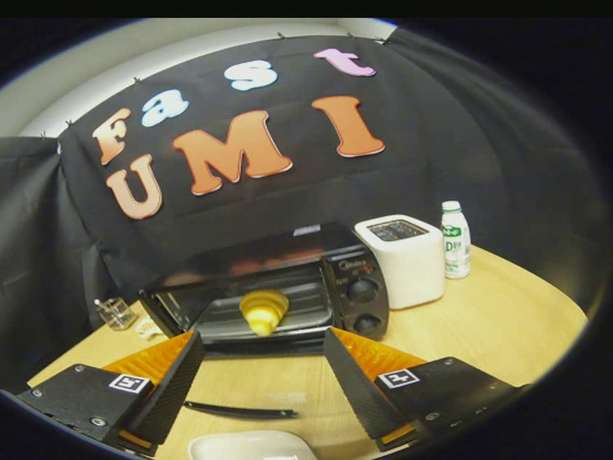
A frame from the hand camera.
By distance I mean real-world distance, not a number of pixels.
| dist point (276, 368) to point (303, 350) | 6 cm. |
| range to point (276, 368) | 31 cm. |
| camera-to-point (408, 262) distance | 36 cm. |
| point (95, 196) observed depth | 85 cm. |
| point (162, 415) range from camera | 5 cm. |
| nearer of point (303, 350) and point (194, 81) | Point (303, 350). |
| lens-to-point (115, 175) distance | 83 cm. |
